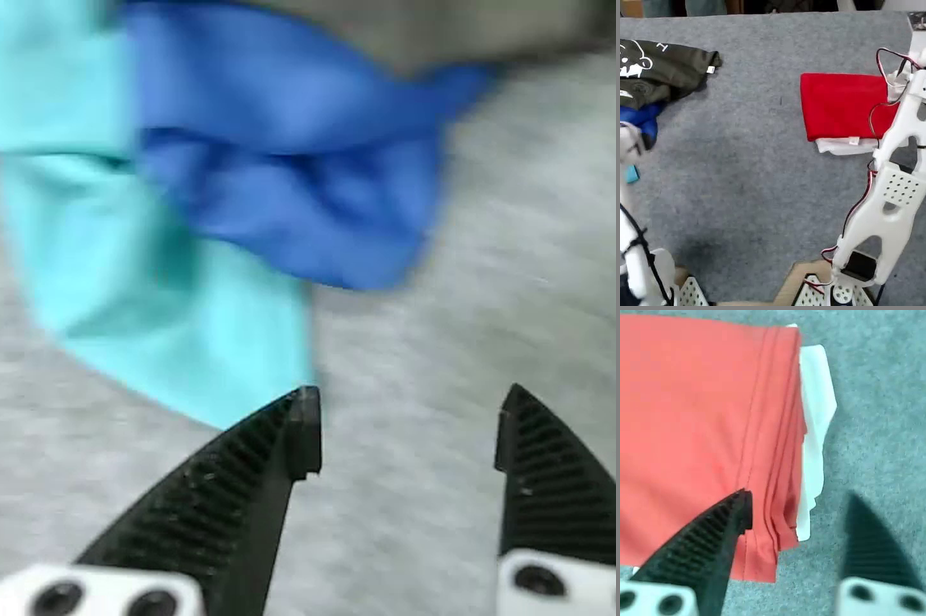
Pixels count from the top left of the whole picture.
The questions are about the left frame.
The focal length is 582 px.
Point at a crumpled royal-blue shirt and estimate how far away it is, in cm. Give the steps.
Position in the image: (290, 167)
Edges: (140, 108), (440, 183)
Size in the image = sqrt((440 - 140)^2 + (183 - 108)^2) = 309 px
True size: about 10.0 cm
Depth = focal length * true size / size in the image = 582 * 10.0 / 309 = 18.8 cm
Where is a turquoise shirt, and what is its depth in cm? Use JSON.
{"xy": [136, 296], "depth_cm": 18.6}
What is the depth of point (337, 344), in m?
0.21
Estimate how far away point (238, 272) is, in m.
0.20
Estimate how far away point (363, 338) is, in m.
0.21
